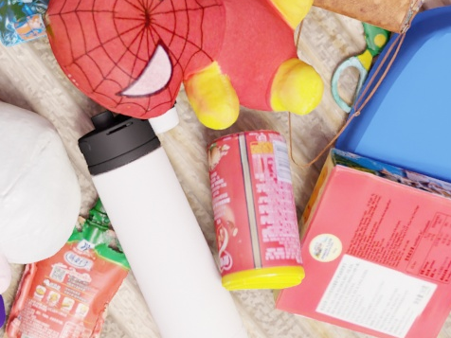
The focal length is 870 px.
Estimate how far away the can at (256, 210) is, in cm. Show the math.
Edges: (244, 131), (264, 289)
Real size ~ 12.9 cm
Apparent size = sqrt((264 - 244)**2 + (289 - 131)**2) = 159 px
Distance from the camera = focal length * real size / apparent size = 870 * 12.9 / 159 = 70.6 cm
